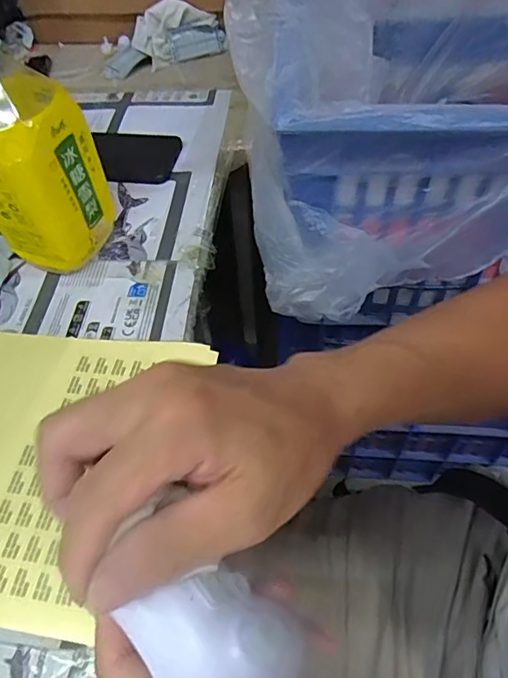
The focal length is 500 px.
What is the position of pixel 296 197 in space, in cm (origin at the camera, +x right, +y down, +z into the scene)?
(4.1, -13.7, 48.8)

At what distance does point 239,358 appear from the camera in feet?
2.976

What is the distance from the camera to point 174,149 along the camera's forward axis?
1.848 ft

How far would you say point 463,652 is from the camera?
1.241 ft

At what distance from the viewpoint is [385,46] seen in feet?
3.436

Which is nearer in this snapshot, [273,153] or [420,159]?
[420,159]

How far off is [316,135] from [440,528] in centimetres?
35.8

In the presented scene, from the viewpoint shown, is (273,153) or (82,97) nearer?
(273,153)

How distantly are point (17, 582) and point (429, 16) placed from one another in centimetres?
118.9

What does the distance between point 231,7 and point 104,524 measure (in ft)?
1.760

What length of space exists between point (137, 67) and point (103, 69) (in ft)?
0.172

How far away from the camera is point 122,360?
40.1cm

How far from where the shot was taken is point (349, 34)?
2.062 feet

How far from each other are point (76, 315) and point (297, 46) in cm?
35.6

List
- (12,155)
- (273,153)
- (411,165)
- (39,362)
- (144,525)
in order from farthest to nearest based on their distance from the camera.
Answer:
1. (273,153)
2. (411,165)
3. (39,362)
4. (12,155)
5. (144,525)

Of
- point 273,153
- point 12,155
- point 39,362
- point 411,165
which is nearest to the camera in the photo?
point 12,155

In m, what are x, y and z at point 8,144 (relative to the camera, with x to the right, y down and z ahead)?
(-0.178, -0.141, 0.354)

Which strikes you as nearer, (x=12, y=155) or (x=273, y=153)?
(x=12, y=155)

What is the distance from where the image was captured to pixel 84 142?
0.406m

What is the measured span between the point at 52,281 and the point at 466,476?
0.437 meters

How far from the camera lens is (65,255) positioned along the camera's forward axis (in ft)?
1.440

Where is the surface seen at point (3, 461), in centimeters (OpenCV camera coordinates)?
(-18.0, 8.8, 35.6)

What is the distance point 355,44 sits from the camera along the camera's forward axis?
0.627 metres
